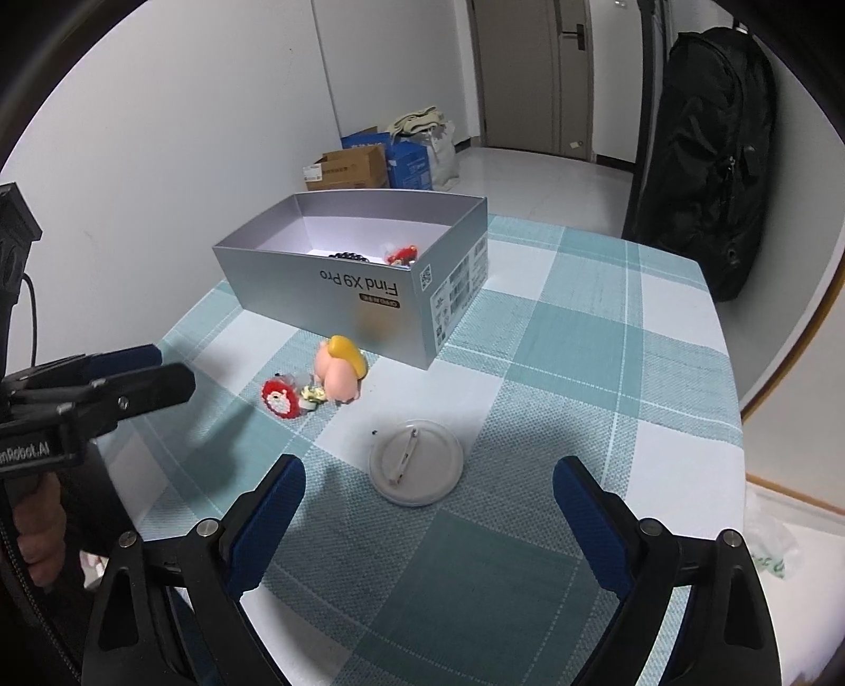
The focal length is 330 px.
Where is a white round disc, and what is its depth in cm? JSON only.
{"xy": [435, 463], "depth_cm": 13.6}
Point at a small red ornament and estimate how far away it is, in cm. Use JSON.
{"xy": [280, 396], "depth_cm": 15.4}
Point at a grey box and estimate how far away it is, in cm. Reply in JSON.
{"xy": [400, 313], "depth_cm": 15.0}
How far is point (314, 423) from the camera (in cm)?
15.8
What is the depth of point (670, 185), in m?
0.285
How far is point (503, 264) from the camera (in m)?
0.235
